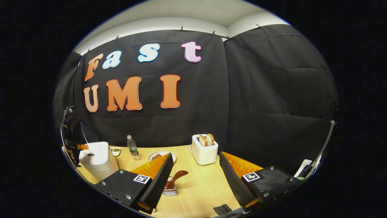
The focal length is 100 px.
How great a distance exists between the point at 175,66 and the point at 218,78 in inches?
15.48

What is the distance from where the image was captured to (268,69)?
50.3 centimetres

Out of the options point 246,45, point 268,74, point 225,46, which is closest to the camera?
point 268,74

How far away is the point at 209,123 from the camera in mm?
869

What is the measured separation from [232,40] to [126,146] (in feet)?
5.32

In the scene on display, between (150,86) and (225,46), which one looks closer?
(150,86)

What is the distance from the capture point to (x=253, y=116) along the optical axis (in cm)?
65.5

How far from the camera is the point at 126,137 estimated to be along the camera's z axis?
0.67 meters

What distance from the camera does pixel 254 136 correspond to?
63.4 cm

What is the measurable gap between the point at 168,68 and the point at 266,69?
0.77 metres

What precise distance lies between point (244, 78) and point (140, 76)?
84.7 cm

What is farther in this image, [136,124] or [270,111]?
[136,124]

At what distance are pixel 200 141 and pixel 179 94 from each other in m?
0.44

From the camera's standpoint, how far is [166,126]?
76.4cm

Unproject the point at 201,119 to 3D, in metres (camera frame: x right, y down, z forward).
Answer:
(0.059, 0.079, 0.843)

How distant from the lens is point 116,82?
569 mm

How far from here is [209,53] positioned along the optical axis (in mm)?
775

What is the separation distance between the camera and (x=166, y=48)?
0.65m

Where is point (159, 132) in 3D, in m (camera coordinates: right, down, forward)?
(-0.291, 0.200, 0.754)

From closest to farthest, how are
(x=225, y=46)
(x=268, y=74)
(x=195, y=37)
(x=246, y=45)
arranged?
1. (x=268, y=74)
2. (x=246, y=45)
3. (x=195, y=37)
4. (x=225, y=46)

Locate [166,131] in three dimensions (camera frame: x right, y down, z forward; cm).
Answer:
(-23.2, 19.2, 77.2)

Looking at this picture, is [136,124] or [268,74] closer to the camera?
[268,74]

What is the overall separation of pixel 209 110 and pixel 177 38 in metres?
0.83
